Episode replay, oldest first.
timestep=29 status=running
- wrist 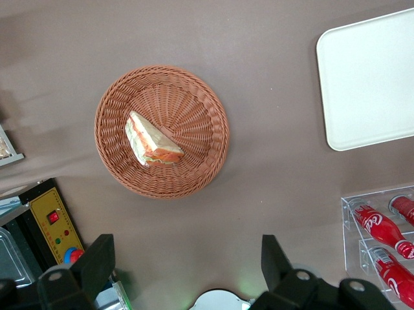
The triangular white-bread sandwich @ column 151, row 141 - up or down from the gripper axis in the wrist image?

up

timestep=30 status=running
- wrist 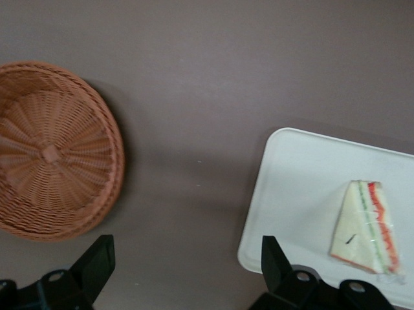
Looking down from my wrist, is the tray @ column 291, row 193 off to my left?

no

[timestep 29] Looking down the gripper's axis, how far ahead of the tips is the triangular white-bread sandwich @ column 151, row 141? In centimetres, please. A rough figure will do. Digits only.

33

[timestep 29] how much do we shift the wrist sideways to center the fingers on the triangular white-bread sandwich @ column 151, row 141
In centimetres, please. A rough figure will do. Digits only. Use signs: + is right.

-10

